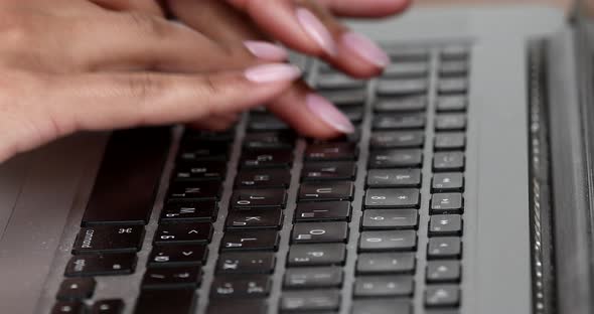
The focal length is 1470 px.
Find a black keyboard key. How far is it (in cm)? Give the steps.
Position in the image: (128, 177)
Edge pixels: (102, 223), (154, 129)
Size in the image = √((154 - 102)² + (223 - 129)²) = 107 px
Actual size ≈ 3.0 cm
Depth = focal length × actual size / size in the image = 1470 × 3.0 / 107 = 41.2 cm
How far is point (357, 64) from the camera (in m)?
0.435
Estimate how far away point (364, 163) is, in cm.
40.2
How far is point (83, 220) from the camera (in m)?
0.387
